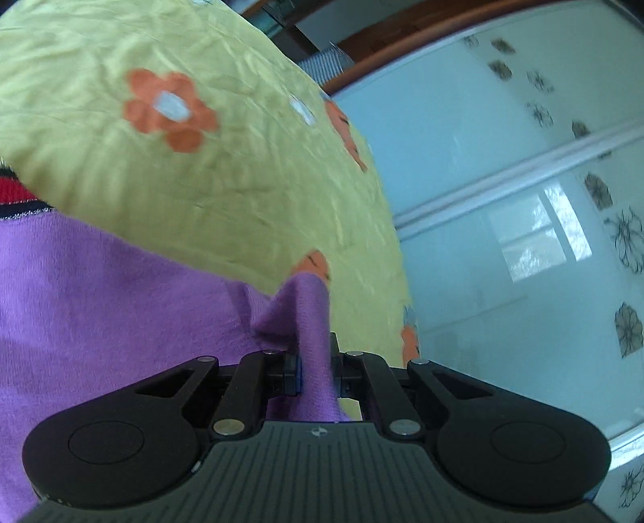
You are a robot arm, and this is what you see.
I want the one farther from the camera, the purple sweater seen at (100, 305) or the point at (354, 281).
The point at (354, 281).
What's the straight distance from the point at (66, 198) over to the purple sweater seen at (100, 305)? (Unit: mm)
My estimate is 63 mm.
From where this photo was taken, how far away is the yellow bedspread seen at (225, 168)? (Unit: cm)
About 23.7 cm from the camera.
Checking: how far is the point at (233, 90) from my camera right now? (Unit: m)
Maybe 0.282 m.
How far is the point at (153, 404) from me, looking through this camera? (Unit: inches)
Approximately 2.5 in.
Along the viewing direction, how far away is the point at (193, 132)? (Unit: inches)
About 8.5 in.
